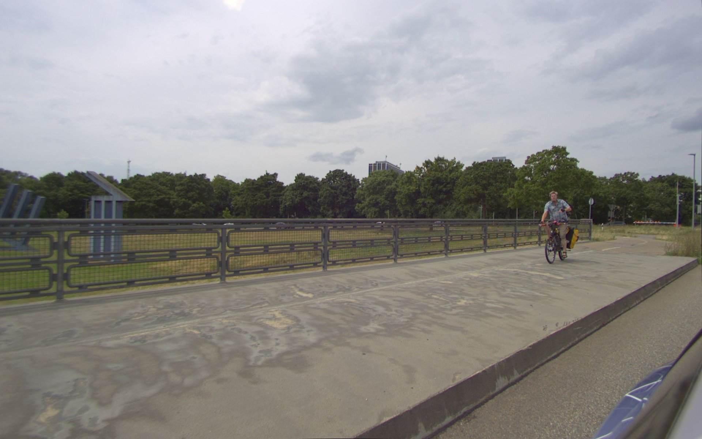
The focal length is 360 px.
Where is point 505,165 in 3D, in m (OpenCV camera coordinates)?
(23.66, -7.07, 54.09)

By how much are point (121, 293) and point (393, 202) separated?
47578mm

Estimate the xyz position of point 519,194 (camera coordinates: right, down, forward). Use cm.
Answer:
(2216, -262, 4644)

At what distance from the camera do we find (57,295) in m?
35.6

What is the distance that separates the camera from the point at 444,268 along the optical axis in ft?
27.4

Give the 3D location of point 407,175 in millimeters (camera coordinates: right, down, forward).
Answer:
(11022, -6885, 64883)

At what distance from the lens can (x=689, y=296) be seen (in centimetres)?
693

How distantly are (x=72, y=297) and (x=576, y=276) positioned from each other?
139 ft

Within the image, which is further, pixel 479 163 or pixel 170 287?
pixel 479 163

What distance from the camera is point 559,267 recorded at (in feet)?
28.7

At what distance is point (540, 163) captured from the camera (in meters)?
44.5

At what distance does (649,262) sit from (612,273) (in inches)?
131

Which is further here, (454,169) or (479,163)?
(454,169)

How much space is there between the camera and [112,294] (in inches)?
1426

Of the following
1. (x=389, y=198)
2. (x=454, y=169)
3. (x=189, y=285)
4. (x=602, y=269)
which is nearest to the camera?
(x=602, y=269)

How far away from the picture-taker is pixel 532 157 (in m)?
46.0

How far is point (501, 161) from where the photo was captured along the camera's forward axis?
54455 millimetres

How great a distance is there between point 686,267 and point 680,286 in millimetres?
2888

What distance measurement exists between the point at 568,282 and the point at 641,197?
93.4 metres

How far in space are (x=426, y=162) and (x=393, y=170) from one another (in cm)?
976

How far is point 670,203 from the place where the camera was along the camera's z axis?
261 ft

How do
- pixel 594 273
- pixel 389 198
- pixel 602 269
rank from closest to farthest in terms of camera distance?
1. pixel 594 273
2. pixel 602 269
3. pixel 389 198

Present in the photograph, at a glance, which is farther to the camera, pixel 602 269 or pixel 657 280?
pixel 602 269
